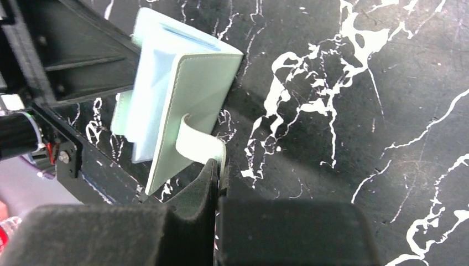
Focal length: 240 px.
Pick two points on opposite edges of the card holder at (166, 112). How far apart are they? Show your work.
Real size ≈ 8.0 cm
Opposite edges: (118, 96), (218, 113)
Size in the image = √((218 - 118)² + (113 - 96)²) = 101 px
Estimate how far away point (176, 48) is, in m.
0.165
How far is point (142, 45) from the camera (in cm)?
16.6
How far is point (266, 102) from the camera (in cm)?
18.9
